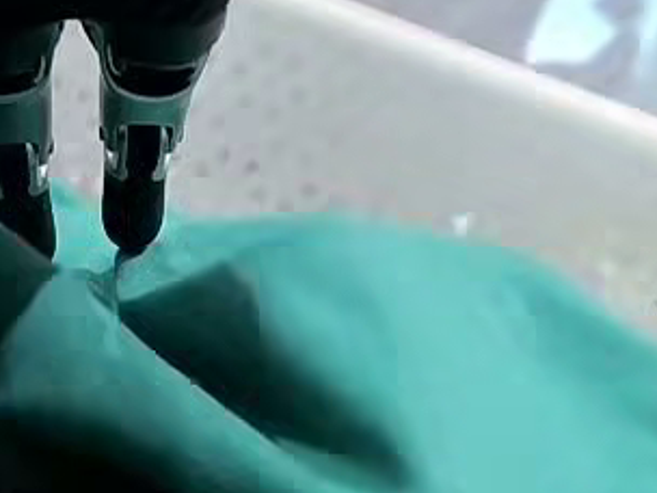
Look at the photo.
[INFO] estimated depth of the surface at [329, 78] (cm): 29
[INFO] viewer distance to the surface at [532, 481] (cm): 10
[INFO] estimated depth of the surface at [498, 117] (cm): 28
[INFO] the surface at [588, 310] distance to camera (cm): 12
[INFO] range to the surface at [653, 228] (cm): 27
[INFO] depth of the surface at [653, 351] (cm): 13
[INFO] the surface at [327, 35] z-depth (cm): 29
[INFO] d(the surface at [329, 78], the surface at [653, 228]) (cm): 14
